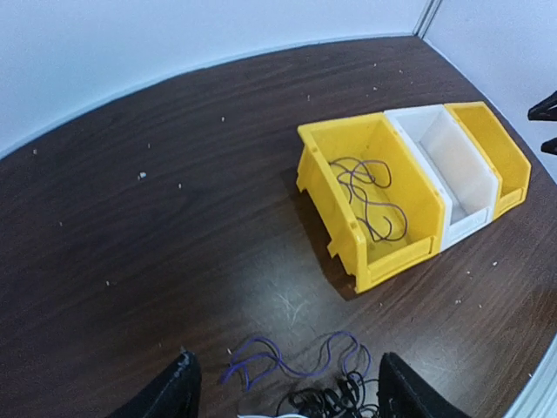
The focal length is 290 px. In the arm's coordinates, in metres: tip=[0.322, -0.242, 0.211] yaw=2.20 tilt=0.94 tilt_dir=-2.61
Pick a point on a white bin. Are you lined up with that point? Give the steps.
White bin: at (465, 180)
Spot straight below the gripper: (262, 366)
Gap right in the picture ≈ 0.277 m
Gap up in the picture ≈ 0.228 m
Picture right, in the arm's axes = (cos(yaw), sin(yaw)) = (cos(2.20), sin(2.20)) = (-0.589, 0.808)
Picture up, in the arm's axes = (-sin(yaw), cos(yaw)) = (-0.808, -0.589)
Move = gap right × picture right + gap up × picture up = 0.277 × (-0.589, 0.808) + 0.228 × (-0.808, -0.589) = (-0.347, 0.090) m
Target = tip + move = (0.322, -0.242) + (-0.347, 0.090) = (-0.025, -0.152) m
Length of the move = √((-0.347)² + 0.090²) = 0.358 m
Lined up (within 0.02 m)? 0.358 ≥ 0.02, so no
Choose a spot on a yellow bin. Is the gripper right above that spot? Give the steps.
Yellow bin: at (366, 137)
Spot straight below the gripper: (262, 366)
Gap right in the picture ≈ 0.118 m
Gap up in the picture ≈ 0.264 m
Picture right, in the arm's axes = (cos(yaw), sin(yaw)) = (cos(2.20), sin(2.20)) = (-0.589, 0.808)
Picture up, in the arm's axes = (-sin(yaw), cos(yaw)) = (-0.808, -0.589)
Move = gap right × picture right + gap up × picture up = 0.118 × (-0.589, 0.808) + 0.264 × (-0.808, -0.589) = (-0.283, -0.060) m
Target = tip + move = (0.322, -0.242) + (-0.283, -0.060) = (0.039, -0.302) m
Length of the move = √((-0.283)² + (-0.060)²) = 0.289 m
Lined up (within 0.02 m)? 0.289 ≥ 0.02, so no
